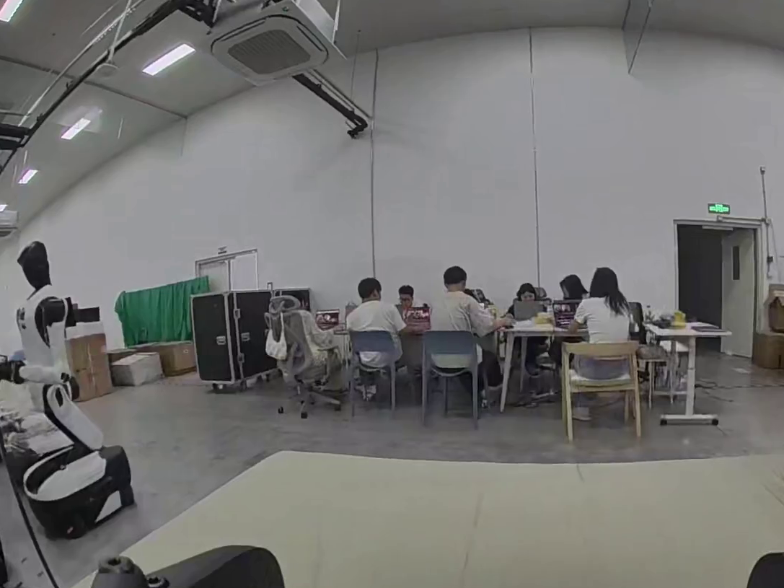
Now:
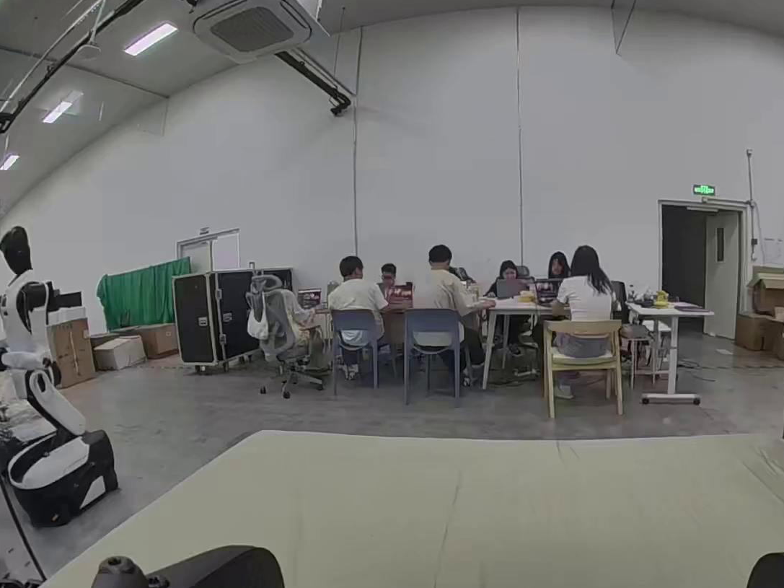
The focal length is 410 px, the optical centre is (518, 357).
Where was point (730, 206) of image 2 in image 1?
[745, 224]
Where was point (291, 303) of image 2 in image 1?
[309, 323]
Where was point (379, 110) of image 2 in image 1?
[395, 132]
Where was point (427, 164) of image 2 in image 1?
[443, 186]
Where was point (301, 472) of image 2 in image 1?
[320, 494]
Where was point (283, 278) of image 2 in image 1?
[301, 298]
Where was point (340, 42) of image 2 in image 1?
[356, 65]
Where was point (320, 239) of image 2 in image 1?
[338, 259]
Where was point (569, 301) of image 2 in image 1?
[587, 322]
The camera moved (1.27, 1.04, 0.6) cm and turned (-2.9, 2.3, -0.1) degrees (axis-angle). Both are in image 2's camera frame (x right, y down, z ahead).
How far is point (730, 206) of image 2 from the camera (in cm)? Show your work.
Match in image 1: (745, 224)
Lens distortion: too large to triangulate
Estimated depth ~ 564.2 cm
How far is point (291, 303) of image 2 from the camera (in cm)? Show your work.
Match in image 1: (309, 323)
Lens distortion: too large to triangulate
Estimated depth ~ 343.7 cm
